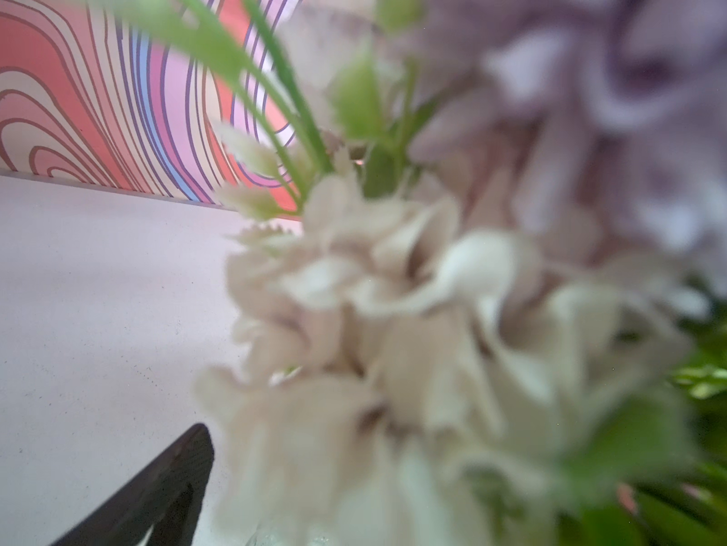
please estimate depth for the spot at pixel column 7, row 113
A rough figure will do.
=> Approx. 35 centimetres
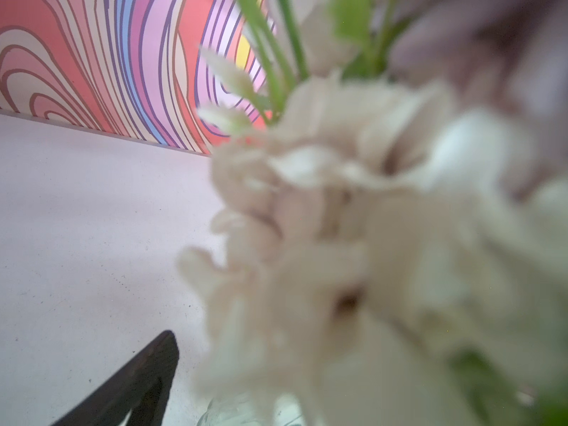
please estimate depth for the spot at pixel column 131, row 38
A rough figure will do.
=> Approx. 39 centimetres
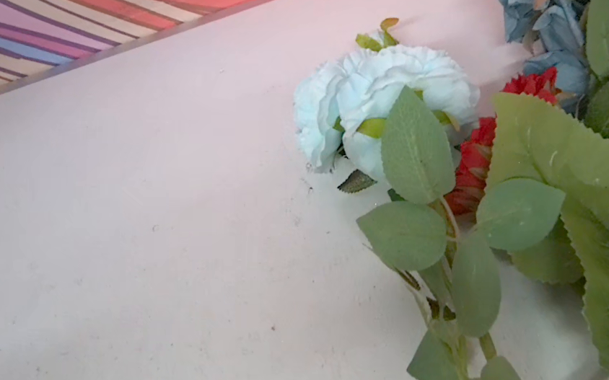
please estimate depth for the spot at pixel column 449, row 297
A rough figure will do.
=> Approx. 22 centimetres
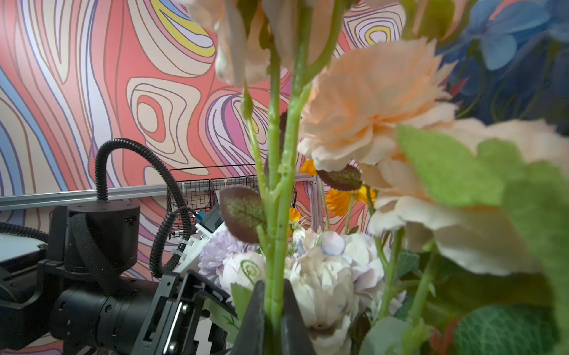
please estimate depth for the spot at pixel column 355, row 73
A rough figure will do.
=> Approx. 8 centimetres
